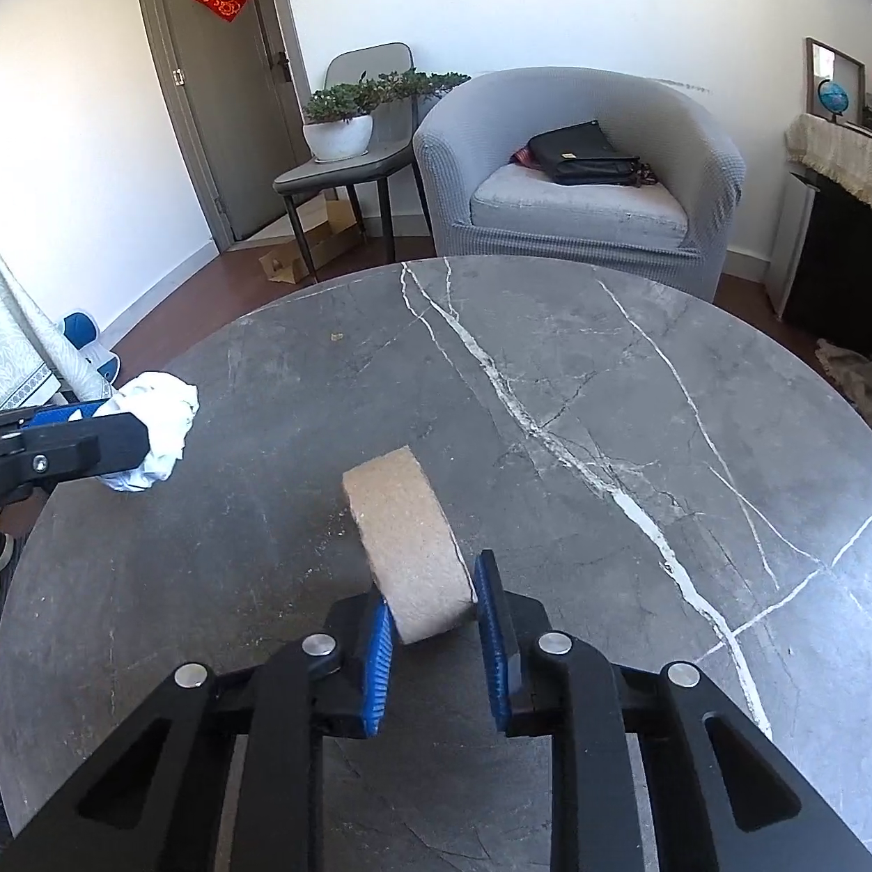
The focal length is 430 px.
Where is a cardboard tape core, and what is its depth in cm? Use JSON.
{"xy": [409, 547], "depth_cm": 9.8}
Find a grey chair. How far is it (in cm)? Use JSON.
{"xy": [354, 164], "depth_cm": 99.8}
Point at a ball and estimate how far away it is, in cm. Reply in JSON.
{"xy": [159, 432], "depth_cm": 12.2}
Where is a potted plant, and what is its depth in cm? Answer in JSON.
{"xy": [354, 115], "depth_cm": 92.9}
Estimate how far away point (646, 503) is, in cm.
13.8
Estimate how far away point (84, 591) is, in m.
0.14
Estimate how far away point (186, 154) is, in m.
1.52
